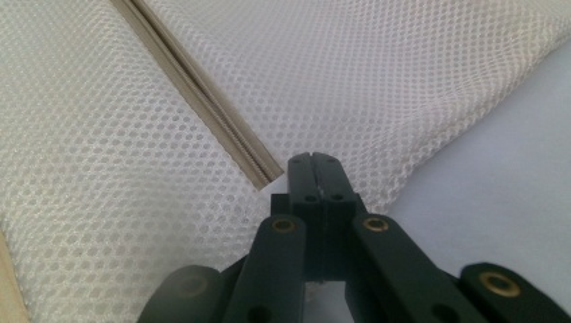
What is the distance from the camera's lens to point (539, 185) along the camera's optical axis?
0.125 metres

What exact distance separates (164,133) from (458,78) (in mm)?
133

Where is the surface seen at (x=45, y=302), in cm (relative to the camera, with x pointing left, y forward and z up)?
(6.1, 7.4, -3.6)

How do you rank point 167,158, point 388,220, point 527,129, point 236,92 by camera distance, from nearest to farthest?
point 388,220, point 167,158, point 236,92, point 527,129

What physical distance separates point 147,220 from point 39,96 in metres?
0.071

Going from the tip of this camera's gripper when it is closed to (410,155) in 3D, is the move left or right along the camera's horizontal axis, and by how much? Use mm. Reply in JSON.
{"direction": "right", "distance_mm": 34}

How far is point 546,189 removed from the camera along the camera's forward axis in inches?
4.89

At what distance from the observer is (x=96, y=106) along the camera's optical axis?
0.345 feet

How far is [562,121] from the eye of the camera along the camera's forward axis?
14.4 cm

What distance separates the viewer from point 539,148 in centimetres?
13.5

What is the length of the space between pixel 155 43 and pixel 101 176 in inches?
3.23

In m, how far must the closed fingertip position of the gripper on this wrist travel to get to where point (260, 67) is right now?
0.057

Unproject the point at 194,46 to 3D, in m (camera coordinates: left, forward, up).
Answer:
(0.043, 0.138, 0.054)

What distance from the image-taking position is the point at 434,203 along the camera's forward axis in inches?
4.70

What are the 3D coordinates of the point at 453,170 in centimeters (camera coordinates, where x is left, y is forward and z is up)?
(-7.4, 12.8, -0.4)

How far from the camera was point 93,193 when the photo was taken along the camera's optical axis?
0.089 metres

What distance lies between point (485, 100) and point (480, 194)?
42 mm

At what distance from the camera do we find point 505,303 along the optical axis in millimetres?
47

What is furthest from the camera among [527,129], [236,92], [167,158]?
[527,129]

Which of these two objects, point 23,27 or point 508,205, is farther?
point 23,27

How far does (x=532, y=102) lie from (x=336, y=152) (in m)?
0.124

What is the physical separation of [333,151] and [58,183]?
0.089 metres

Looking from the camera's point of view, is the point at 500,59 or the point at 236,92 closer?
the point at 236,92

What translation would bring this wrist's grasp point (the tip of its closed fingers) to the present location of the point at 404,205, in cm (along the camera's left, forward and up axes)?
(-4.0, 0.6, -1.1)

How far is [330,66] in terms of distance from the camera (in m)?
0.142

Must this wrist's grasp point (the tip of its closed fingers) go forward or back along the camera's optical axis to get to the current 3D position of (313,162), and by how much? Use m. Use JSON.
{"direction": "back", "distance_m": 0.019}

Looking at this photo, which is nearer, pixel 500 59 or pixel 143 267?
pixel 143 267
